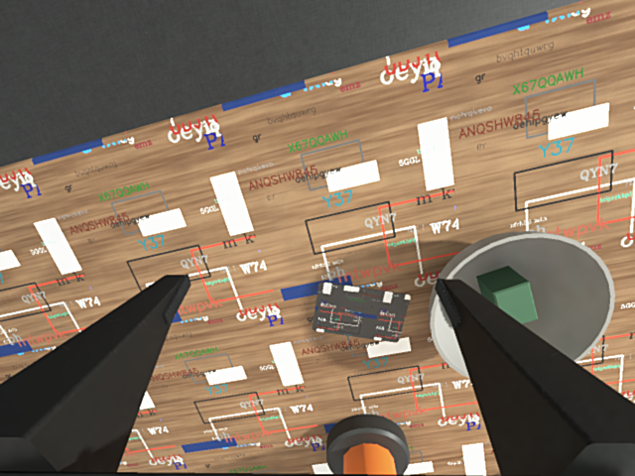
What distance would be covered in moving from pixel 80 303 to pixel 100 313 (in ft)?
0.069

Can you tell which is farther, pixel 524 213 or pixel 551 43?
pixel 524 213

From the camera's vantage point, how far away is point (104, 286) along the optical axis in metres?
0.301

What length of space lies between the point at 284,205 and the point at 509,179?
0.607ft

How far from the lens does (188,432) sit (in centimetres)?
36.0

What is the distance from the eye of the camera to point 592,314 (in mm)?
240

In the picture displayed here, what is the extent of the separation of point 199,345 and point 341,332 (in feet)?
0.479

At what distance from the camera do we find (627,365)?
0.302m

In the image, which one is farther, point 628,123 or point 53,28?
point 53,28

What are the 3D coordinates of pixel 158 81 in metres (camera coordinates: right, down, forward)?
(-0.519, -0.509, 1.012)

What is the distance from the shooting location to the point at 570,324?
254 mm

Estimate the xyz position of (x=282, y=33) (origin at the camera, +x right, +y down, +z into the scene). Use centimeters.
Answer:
(-10.8, -62.8, 95.1)

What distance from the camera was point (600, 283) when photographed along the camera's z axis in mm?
227

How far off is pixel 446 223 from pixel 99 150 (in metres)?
0.298

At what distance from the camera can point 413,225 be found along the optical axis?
0.874ft

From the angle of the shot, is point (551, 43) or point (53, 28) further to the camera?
point (53, 28)

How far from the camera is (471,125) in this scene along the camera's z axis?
239 mm
